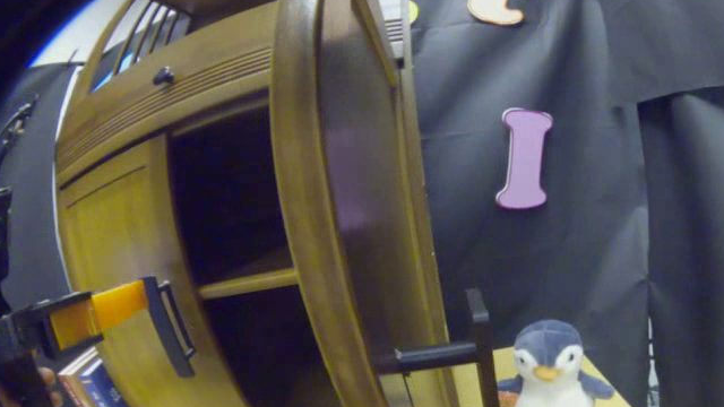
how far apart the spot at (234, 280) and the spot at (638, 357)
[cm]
101.7 centimetres
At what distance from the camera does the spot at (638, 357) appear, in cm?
69.1 centimetres
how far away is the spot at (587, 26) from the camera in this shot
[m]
0.896 metres
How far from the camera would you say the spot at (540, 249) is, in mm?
848 millimetres
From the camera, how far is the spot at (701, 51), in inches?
16.9 inches
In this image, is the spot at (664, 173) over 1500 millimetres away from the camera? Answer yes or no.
No
